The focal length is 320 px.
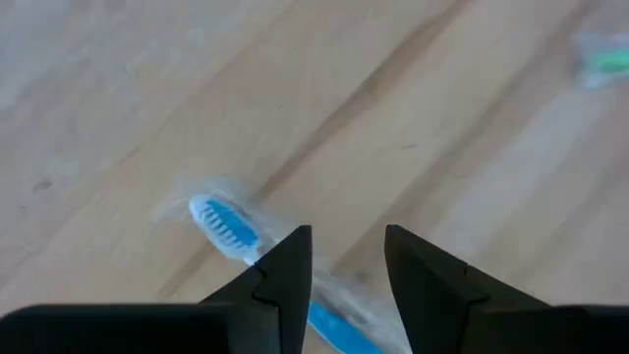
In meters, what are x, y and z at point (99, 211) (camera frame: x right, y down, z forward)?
(-0.084, 0.012, 0.122)

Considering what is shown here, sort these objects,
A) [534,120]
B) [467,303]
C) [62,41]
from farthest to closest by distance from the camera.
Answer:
1. [534,120]
2. [62,41]
3. [467,303]

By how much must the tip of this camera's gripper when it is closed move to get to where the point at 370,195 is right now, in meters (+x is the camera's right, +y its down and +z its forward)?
(0.012, -0.013, 0.023)

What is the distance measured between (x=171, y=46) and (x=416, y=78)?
100mm

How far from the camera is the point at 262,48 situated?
0.420ft

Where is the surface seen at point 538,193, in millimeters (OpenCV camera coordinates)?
(99, 6, 141)

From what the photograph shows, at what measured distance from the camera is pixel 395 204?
13.4 centimetres

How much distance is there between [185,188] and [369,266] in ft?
0.267

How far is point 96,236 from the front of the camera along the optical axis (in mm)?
122

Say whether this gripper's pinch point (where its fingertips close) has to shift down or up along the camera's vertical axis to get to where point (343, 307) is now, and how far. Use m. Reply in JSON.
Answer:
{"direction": "down", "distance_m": 0.034}

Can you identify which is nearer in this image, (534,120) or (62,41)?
(62,41)

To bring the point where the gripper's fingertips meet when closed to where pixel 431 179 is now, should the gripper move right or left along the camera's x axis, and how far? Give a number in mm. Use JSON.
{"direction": "right", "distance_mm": 39}

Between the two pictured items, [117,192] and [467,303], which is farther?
[117,192]

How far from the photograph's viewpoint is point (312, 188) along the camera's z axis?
0.130 metres

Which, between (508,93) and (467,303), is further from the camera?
(508,93)

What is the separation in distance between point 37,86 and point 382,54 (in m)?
0.135

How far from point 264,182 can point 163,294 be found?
0.060 meters

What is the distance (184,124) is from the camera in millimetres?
125

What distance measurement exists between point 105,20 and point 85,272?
9.8 cm

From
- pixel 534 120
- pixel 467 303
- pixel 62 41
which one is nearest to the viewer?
pixel 467 303

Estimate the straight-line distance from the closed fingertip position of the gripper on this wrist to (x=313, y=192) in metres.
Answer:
0.028

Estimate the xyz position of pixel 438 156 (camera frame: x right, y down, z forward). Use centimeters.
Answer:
(5.2, -1.0, 13.6)

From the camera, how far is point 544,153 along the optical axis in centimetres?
14.1

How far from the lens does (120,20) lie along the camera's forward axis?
12.2 cm

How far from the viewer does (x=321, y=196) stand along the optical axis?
0.131m

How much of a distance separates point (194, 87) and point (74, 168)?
0.055m

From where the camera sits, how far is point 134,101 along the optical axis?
12.3 cm
